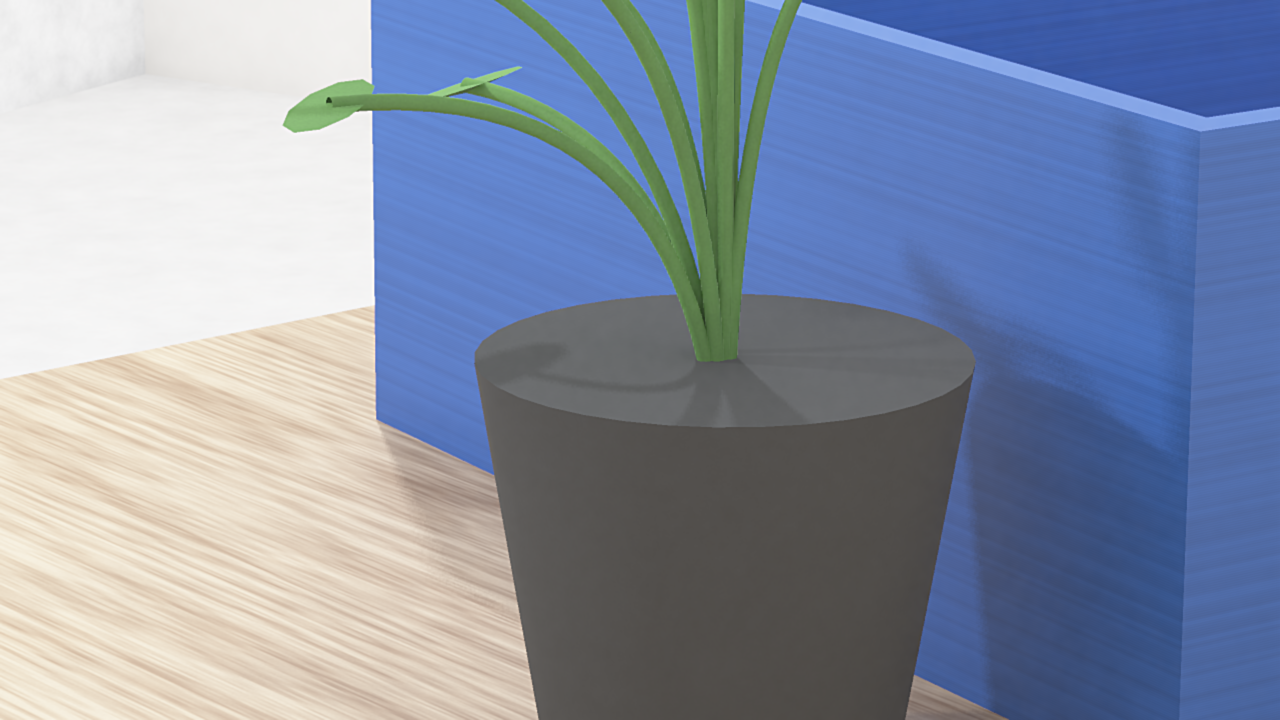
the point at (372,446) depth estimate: 1.44 m
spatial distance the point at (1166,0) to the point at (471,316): 0.32 m
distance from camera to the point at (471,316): 1.41 m
